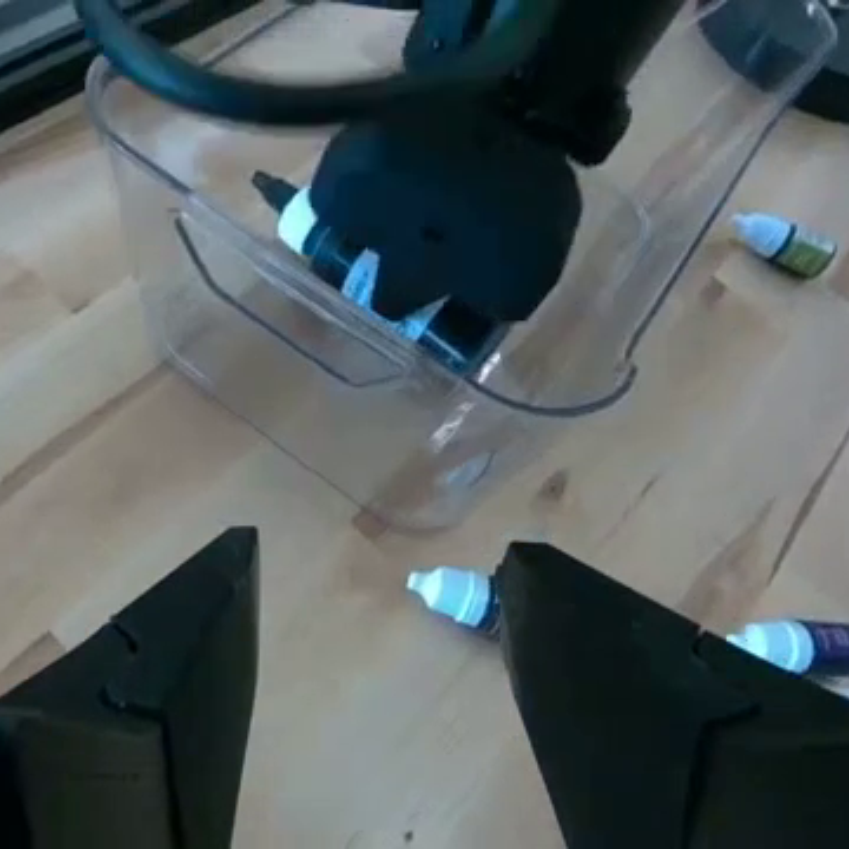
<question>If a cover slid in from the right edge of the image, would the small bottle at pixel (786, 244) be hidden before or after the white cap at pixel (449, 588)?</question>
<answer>before</answer>
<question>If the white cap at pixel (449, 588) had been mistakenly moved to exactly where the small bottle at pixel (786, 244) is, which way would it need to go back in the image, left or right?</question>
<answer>left</answer>
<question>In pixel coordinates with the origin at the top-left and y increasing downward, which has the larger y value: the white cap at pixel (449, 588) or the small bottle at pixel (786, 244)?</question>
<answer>the white cap</answer>
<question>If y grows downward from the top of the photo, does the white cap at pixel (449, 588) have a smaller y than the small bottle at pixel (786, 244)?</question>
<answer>no</answer>
